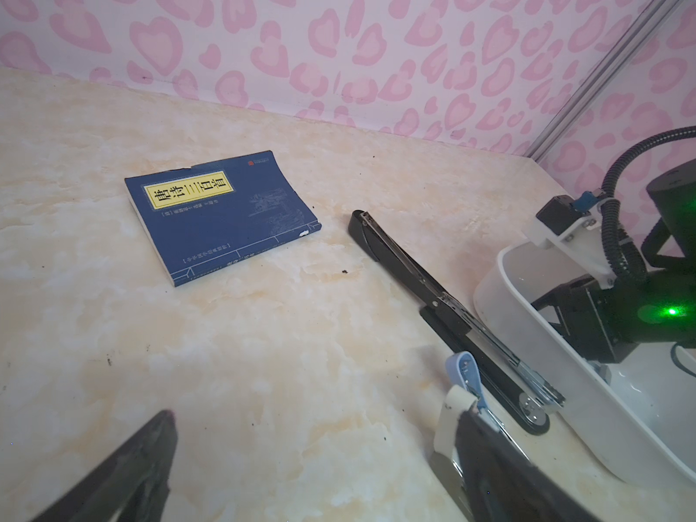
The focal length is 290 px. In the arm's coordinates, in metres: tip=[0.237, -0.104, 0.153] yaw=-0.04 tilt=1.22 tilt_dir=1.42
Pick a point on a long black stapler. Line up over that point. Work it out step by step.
Long black stapler: at (416, 275)
Going straight down, the gripper lands at: (251, 491)
Gap right in the image ≈ 0.162 m
Gap up in the image ≈ 0.187 m
Image right, in the arm's axes = (cos(yaw), sin(yaw)) = (cos(-0.04), sin(-0.04)) = (0.999, -0.040)
Image up, in the arm's axes = (-sin(yaw), cos(yaw)) = (0.040, 0.999)
Move = gap right × image right + gap up × image up = 0.162 × (0.999, -0.040) + 0.187 × (0.040, 0.999) = (0.169, 0.180) m
New position = tip + move = (0.237, -0.104) + (0.169, 0.180) = (0.406, 0.076) m
Distance to move = √(0.169² + 0.180²) = 0.247 m
Lined up before the move (within 0.02 m)? 0.247 ≥ 0.02, so no
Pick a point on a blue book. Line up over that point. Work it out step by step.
Blue book: at (222, 212)
Going straight down, the gripper lands at: (251, 491)
Gap right in the image ≈ -0.065 m
Gap up in the image ≈ 0.238 m
Image right, in the arm's axes = (cos(yaw), sin(yaw)) = (cos(-0.04), sin(-0.04)) = (0.999, -0.040)
Image up, in the arm's axes = (-sin(yaw), cos(yaw)) = (0.040, 0.999)
Move = gap right × image right + gap up × image up = -0.065 × (0.999, -0.040) + 0.238 × (0.040, 0.999) = (-0.055, 0.240) m
New position = tip + move = (0.237, -0.104) + (-0.055, 0.240) = (0.182, 0.136) m
Distance to move = √((-0.055)² + 0.240²) = 0.246 m
Lined up before the move (within 0.02 m)? 0.246 ≥ 0.02, so no
